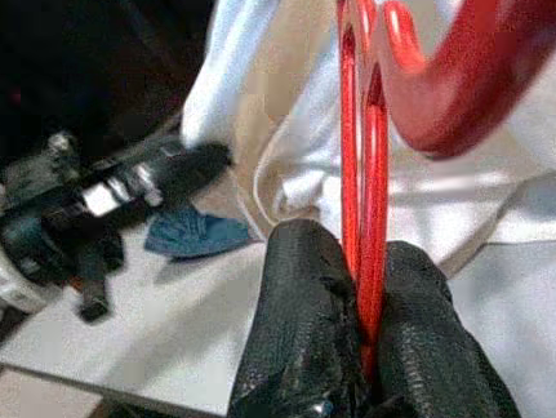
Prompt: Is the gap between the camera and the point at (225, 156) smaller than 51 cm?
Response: yes

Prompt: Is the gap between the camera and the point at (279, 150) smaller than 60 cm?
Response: yes

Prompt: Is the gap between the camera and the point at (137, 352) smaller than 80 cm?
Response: yes

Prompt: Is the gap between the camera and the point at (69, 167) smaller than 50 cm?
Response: yes

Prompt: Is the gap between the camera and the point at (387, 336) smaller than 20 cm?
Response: yes

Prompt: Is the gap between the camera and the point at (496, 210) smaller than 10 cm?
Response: no

